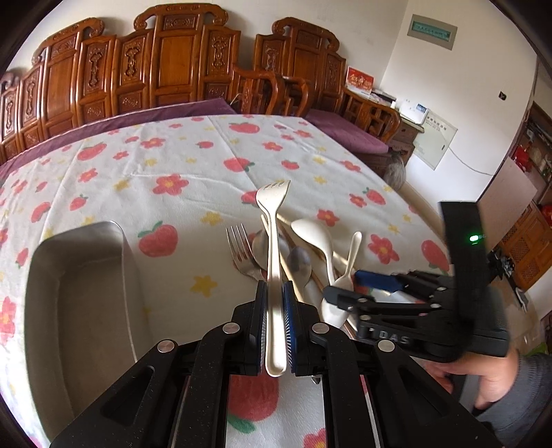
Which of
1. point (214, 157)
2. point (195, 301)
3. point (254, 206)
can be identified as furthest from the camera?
point (214, 157)

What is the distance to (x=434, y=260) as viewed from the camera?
1.003 feet

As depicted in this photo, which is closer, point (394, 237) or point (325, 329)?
point (325, 329)

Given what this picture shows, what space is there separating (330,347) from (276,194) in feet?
0.40

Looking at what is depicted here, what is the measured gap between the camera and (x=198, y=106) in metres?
0.86

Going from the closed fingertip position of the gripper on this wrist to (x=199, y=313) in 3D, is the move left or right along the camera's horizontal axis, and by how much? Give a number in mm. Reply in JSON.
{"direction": "left", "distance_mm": 71}

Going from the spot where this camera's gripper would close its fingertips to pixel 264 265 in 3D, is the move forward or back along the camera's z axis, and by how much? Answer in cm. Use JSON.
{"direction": "forward", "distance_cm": 9.3}

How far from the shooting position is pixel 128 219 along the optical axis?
0.745 ft

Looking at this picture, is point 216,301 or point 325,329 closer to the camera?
point 325,329

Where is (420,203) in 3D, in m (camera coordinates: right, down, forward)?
(1.235, -0.262, 1.495)

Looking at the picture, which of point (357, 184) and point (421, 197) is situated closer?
point (357, 184)

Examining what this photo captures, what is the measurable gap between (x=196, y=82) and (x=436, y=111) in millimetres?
1737

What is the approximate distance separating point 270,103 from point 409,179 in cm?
147.4

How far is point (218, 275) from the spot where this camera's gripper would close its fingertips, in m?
0.10

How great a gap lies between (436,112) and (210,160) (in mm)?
1808

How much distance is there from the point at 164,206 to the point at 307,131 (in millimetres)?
470

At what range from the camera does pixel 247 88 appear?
2.621 ft

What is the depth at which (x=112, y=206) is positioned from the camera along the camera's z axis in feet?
0.77

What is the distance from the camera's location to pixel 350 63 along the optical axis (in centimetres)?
119.1

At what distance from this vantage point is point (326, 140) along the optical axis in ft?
1.77

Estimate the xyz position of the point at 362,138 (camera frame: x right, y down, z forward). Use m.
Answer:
(0.455, -0.501, 0.962)

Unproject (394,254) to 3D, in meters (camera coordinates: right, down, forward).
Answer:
(0.184, 0.031, 0.290)

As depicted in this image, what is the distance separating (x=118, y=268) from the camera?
0.18m

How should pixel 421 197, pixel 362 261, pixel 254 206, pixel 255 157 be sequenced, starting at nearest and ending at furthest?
pixel 362 261
pixel 254 206
pixel 255 157
pixel 421 197

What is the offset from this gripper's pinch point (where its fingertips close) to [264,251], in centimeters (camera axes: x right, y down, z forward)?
(-1.2, -1.6, 9.9)

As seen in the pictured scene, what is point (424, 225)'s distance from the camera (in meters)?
0.37

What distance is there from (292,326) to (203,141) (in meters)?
0.42
